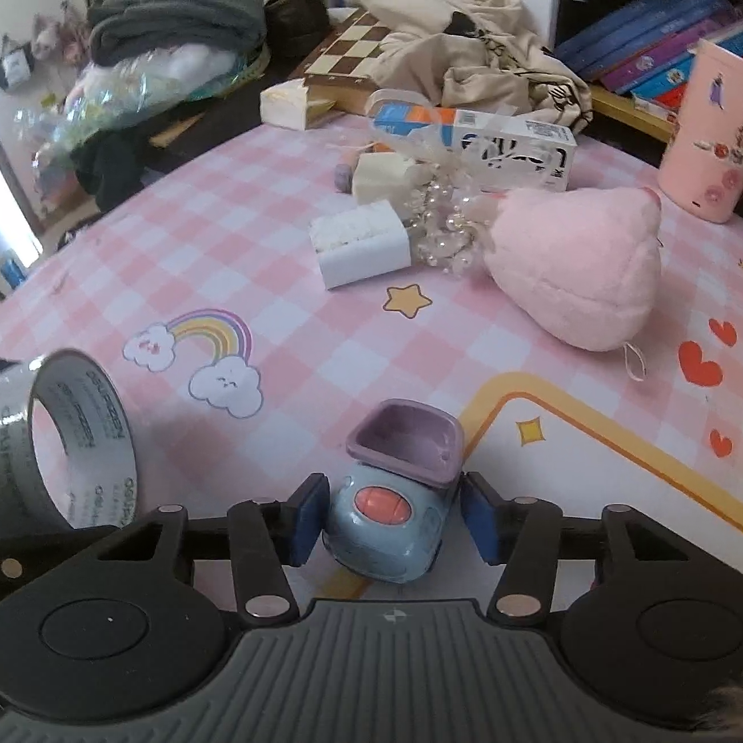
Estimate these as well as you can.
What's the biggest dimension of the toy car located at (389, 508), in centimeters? 5.9cm.
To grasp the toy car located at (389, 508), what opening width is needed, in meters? 0.034m.
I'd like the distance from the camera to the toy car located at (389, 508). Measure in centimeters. 12.0cm.
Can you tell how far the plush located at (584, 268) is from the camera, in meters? 0.164m.
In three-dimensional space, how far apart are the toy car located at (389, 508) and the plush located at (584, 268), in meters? 0.126m.
